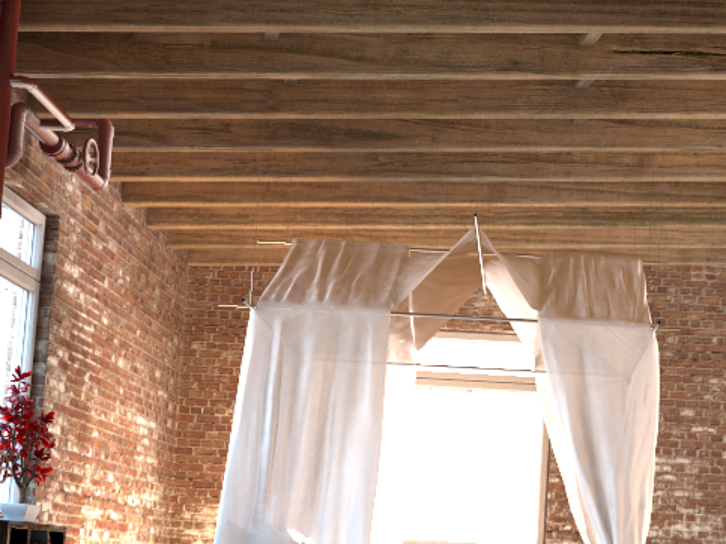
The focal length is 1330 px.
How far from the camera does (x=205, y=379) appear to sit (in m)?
11.0

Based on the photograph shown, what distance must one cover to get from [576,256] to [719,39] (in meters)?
1.79

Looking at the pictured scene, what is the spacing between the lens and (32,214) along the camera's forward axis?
811 cm

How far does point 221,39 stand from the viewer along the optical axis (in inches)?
281

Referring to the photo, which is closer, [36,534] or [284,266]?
[36,534]

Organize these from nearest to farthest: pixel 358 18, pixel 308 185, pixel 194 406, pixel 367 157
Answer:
1. pixel 358 18
2. pixel 367 157
3. pixel 308 185
4. pixel 194 406

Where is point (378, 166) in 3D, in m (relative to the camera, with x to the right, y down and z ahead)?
(0.10, -0.67, 8.75)

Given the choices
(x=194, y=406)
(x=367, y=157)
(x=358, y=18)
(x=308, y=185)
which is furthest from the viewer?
(x=194, y=406)

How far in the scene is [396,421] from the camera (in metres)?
9.03

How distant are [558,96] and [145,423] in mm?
4319

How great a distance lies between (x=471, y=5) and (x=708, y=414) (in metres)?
5.24

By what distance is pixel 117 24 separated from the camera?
658cm

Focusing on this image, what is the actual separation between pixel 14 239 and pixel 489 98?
2.78m

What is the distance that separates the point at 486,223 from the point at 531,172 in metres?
1.21

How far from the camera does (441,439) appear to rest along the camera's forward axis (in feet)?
35.4

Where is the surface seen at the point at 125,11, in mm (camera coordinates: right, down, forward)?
(-1080, -1182, 6585)

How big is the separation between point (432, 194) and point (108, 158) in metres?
2.31

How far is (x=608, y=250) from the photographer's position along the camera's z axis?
1083 cm

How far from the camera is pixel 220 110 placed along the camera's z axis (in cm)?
769

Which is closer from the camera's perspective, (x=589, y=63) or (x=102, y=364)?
(x=589, y=63)

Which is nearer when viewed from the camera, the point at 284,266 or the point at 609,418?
the point at 609,418

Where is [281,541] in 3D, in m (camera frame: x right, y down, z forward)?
(-0.43, 1.44, 7.09)

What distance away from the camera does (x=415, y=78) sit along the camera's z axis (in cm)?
705
